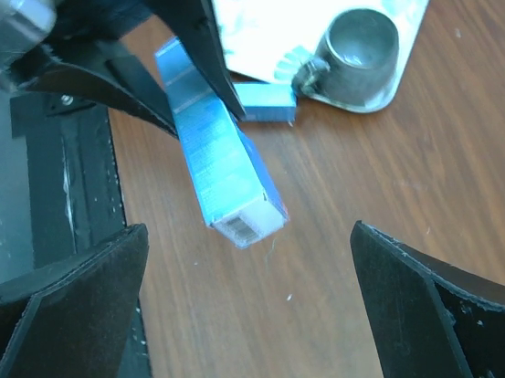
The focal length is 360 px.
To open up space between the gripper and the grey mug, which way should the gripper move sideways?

left

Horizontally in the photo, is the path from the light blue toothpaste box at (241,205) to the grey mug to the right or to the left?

right

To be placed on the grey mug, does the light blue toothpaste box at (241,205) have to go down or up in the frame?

up

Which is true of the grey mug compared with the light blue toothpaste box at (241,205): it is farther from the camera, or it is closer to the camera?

farther

